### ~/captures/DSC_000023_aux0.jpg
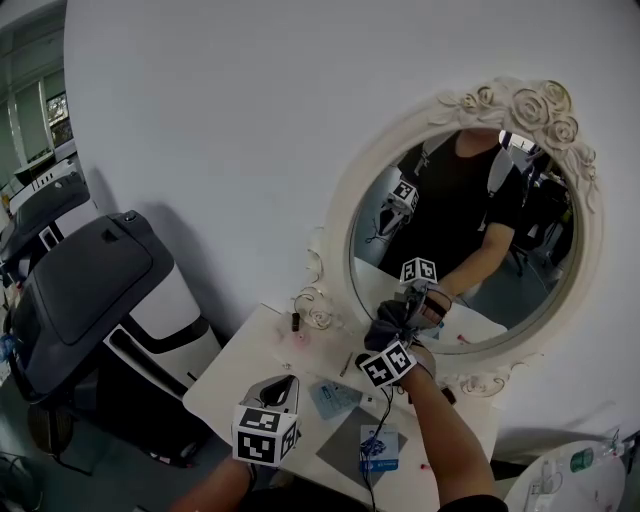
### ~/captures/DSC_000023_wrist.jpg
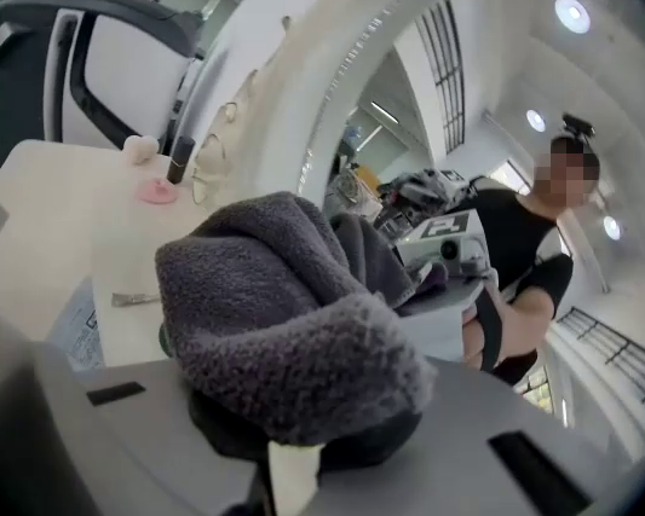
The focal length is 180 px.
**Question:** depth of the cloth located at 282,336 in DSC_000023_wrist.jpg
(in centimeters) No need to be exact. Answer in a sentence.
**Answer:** Looking through the camera, the cloth located at 282,336 in DSC_000023_wrist.jpg is about 6 cm away.

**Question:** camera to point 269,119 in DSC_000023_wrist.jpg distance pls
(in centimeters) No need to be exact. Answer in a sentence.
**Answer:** The distance between the lens and point 269,119 in DSC_000023_wrist.jpg is 10 cm.

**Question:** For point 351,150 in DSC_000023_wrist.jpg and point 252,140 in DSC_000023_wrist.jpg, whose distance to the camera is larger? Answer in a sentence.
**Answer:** Between point 351,150 in DSC_000023_wrist.jpg and point 252,140 in DSC_000023_wrist.jpg, the one lying at greater depth is point 351,150 in DSC_000023_wrist.jpg.

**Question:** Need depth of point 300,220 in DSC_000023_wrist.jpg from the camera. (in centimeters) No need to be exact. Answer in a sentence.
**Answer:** As far as I can tell, point 300,220 in DSC_000023_wrist.jpg is 9 cm from the camera.

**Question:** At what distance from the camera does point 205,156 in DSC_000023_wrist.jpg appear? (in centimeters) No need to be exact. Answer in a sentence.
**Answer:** Looking through the camera, point 205,156 in DSC_000023_wrist.jpg is about 15 cm away.

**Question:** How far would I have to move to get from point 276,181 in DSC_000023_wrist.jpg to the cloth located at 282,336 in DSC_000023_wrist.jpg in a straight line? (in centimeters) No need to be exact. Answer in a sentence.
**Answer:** Point 276,181 in DSC_000023_wrist.jpg and the cloth located at 282,336 in DSC_000023_wrist.jpg sit about 10 cm from each other.

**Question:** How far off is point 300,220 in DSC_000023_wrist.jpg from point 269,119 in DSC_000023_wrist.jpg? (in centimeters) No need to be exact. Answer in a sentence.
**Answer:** Going straight from point 269,119 in DSC_000023_wrist.jpg to point 300,220 in DSC_000023_wrist.jpg covers 7 cm.

